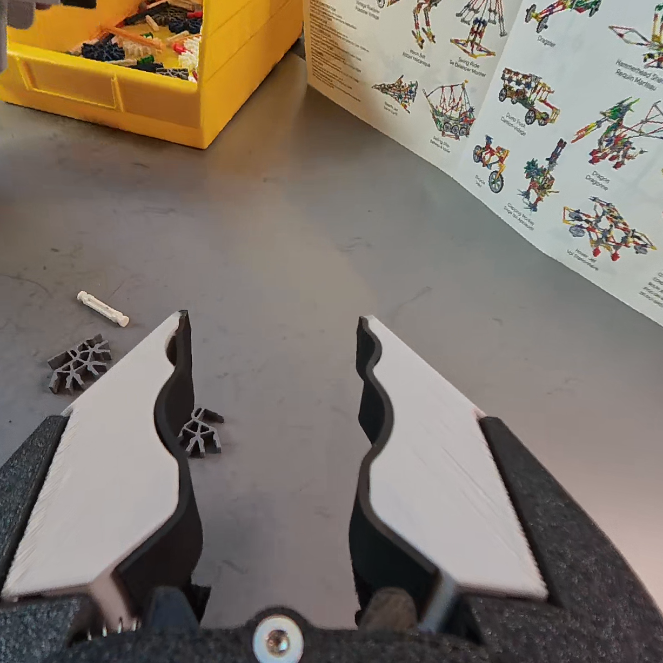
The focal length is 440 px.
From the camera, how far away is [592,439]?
8.91 inches

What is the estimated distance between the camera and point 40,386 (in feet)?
0.631

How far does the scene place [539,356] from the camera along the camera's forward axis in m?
0.257

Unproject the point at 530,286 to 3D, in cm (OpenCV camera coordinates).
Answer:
(12.1, -2.5, 29.5)

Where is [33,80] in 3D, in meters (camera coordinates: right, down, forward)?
(-0.222, -0.183, 0.311)

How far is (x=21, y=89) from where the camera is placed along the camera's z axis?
1.073 ft

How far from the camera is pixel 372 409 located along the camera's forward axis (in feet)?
0.349

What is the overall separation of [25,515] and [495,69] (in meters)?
0.345

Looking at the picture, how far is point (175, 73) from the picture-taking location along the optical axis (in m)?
0.396

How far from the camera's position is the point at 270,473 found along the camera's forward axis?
0.186 metres

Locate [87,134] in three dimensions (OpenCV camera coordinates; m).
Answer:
(-0.196, -0.154, 0.336)

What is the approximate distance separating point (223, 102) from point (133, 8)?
270 millimetres

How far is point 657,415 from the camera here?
24.3 cm

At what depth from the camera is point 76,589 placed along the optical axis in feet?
0.178
